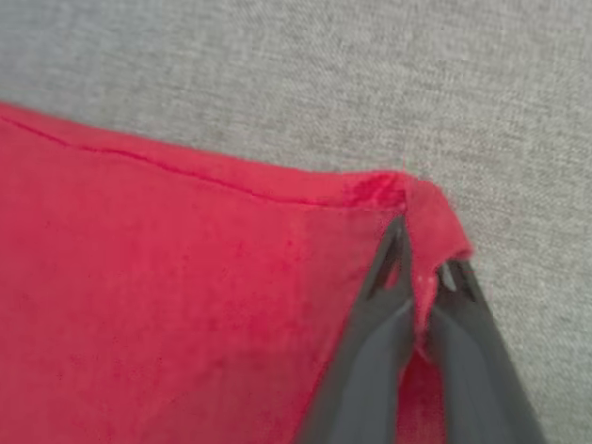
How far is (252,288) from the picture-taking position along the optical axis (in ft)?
0.35

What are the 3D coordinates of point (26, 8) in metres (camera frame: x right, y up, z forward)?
(-0.068, 0.055, 0.129)

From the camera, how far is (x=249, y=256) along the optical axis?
0.349 ft

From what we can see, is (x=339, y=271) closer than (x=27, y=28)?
Yes

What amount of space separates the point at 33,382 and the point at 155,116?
6.4cm

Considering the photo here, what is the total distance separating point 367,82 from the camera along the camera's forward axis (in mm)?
107

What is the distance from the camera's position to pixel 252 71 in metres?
0.11

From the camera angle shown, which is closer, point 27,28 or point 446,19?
point 446,19

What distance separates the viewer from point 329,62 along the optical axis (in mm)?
110

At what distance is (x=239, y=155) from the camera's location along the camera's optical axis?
0.11m

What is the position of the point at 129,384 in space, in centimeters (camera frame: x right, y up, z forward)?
(-3.4, -3.4, 11.1)

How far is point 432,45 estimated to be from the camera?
10.5 cm

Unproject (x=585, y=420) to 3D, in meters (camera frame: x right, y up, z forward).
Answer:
(0.062, -0.044, 0.092)

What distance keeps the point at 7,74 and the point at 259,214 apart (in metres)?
0.07

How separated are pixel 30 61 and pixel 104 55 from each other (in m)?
0.02

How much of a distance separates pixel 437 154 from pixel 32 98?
0.327 feet

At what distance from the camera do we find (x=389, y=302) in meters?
0.08

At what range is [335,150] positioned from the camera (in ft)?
0.35

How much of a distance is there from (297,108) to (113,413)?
0.08 m

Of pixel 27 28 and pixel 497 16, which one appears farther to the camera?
pixel 27 28

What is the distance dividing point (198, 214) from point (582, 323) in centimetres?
8.9
